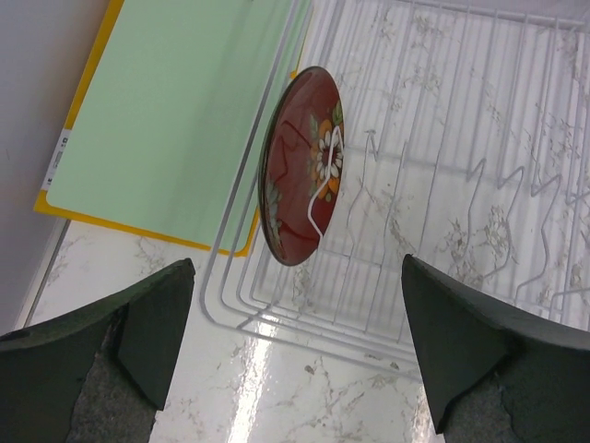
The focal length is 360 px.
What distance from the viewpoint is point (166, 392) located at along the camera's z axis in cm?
12.1

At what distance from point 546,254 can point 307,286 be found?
0.767 ft

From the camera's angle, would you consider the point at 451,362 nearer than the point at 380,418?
Yes

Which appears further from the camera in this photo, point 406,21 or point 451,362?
point 406,21

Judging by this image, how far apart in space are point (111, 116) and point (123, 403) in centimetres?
38.2

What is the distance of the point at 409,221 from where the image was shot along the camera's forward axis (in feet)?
1.194

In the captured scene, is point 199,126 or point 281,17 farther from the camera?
point 281,17

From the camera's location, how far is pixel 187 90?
401mm

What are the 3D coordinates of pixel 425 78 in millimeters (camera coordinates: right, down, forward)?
(138, -159, 397)

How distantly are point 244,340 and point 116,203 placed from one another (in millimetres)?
194

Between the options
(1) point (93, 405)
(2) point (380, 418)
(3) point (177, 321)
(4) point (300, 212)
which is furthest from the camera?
(2) point (380, 418)

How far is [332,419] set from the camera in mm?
330

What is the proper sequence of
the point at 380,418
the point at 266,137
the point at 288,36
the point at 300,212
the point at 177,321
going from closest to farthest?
the point at 177,321 → the point at 266,137 → the point at 300,212 → the point at 380,418 → the point at 288,36

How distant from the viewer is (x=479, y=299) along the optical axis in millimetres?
97

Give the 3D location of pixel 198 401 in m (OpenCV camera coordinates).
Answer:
(-0.097, 0.170, 0.342)

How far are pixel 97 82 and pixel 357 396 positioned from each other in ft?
1.415

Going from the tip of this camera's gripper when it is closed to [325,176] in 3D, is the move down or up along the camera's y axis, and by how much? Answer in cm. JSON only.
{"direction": "up", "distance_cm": 6.3}

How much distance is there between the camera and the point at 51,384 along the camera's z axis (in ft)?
0.215

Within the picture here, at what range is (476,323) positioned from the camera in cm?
8.5

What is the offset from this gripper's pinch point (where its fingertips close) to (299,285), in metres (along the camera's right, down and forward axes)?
(0.000, 0.044, 0.209)

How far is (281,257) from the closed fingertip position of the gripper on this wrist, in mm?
122

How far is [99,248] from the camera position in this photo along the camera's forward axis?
0.382 metres

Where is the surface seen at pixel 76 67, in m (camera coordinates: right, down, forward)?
(-0.257, -0.178, 0.412)

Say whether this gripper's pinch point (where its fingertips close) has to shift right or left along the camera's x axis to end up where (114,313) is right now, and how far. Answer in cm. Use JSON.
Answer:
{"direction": "left", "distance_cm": 4.5}

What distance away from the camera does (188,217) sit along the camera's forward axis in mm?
373

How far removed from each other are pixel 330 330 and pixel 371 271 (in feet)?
0.229

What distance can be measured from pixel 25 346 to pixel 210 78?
0.389 metres
